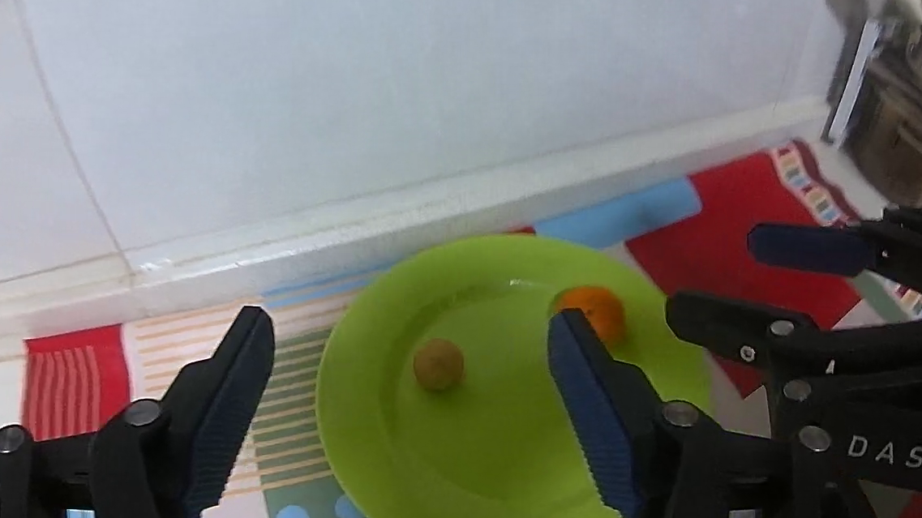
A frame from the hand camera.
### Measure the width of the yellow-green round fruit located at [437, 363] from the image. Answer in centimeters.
approx. 2.8 centimetres

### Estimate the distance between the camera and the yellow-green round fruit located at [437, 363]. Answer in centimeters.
approx. 25.2 centimetres

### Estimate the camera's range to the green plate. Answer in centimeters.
approx. 22.0 centimetres

